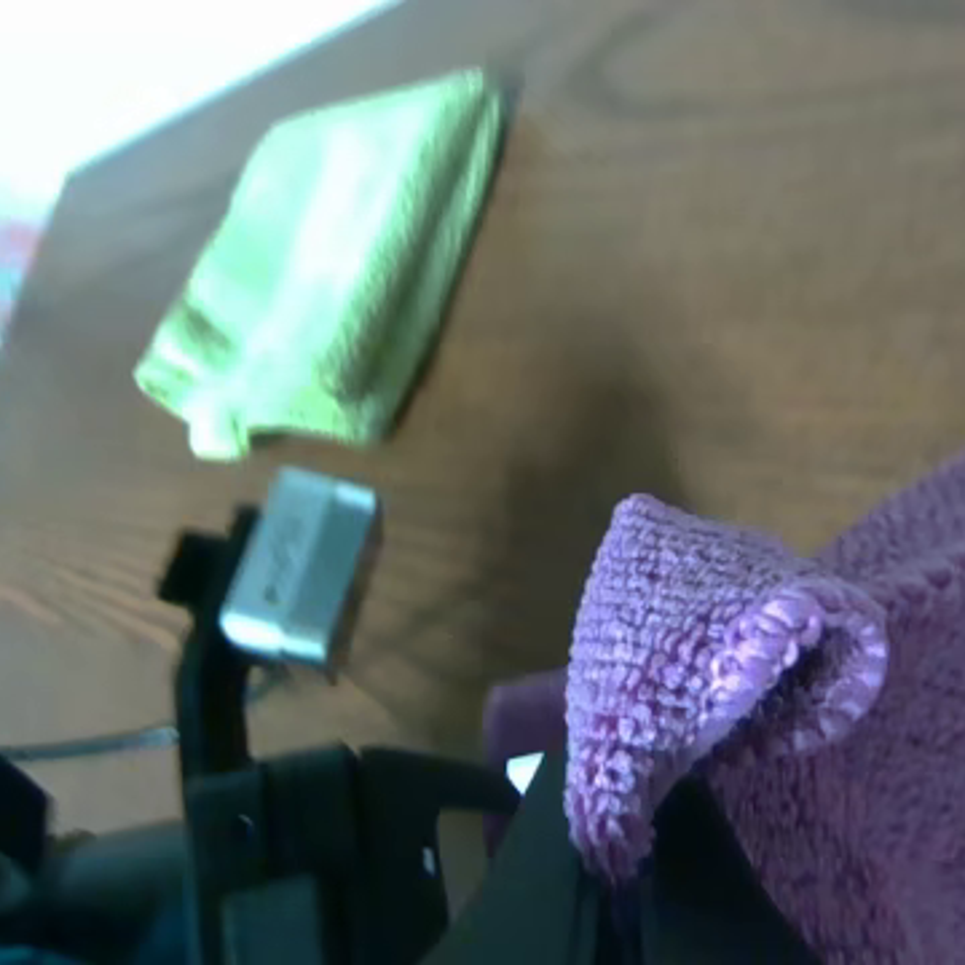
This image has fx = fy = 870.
> I'm curious how long the green cloth is. [millimeters] Just the number.
184
> Find the distance between the green cloth and the camera. [millimeters] Just the number.
336
